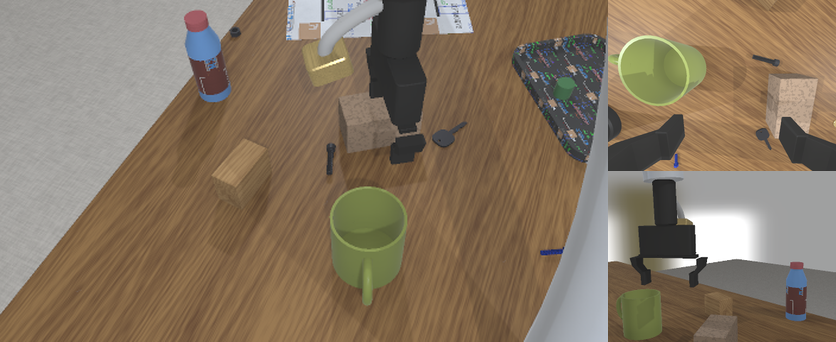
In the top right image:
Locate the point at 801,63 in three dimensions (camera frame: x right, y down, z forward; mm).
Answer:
(146, -42, 194)

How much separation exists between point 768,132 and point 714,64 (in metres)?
0.179

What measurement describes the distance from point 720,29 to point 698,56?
64 mm

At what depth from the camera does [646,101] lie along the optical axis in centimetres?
14.7

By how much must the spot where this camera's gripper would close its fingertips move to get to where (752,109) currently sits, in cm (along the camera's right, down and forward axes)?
(5.4, 1.1, 12.1)

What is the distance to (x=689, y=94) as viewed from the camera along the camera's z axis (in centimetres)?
23.0

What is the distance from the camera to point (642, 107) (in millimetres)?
247

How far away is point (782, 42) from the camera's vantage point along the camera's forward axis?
7.46 inches

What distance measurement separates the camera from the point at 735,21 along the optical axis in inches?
7.48

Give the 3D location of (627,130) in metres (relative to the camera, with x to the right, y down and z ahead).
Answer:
(-0.201, 0.097, 0.264)

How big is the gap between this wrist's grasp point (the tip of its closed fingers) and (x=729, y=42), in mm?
149

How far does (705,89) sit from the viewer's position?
22.4 cm

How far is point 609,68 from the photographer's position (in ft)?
0.763

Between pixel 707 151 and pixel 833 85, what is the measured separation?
294mm

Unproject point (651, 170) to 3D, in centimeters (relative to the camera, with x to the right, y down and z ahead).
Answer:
(-16.5, 20.1, 28.6)

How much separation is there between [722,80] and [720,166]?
0.205m

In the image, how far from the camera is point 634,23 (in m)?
0.208

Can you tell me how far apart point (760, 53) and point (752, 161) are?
9.47 inches

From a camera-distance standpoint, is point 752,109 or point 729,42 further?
point 752,109

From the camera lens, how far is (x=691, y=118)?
0.243 metres

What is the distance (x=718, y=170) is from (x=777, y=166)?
0.140 metres
